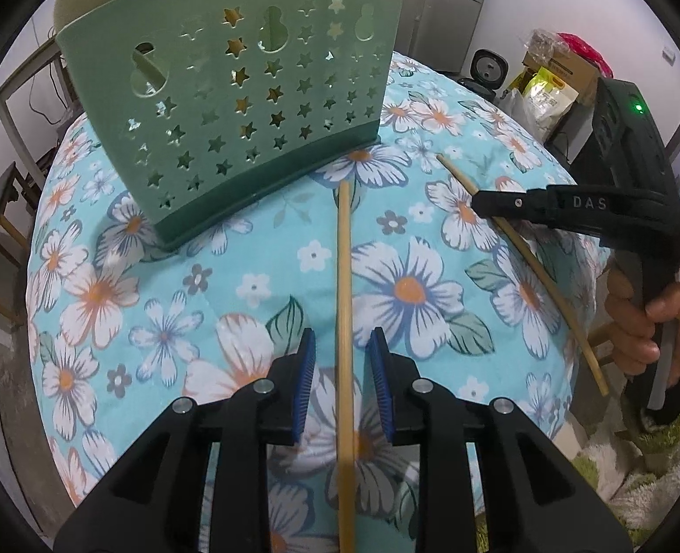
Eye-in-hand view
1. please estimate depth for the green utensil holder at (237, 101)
The depth is 10.4 cm.
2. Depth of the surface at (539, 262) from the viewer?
About 15.5 cm.
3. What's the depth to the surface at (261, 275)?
The depth is 13.3 cm.
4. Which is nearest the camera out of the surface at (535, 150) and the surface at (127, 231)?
The nearer one is the surface at (127, 231).
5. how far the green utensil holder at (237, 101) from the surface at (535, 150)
About 32.0 cm.
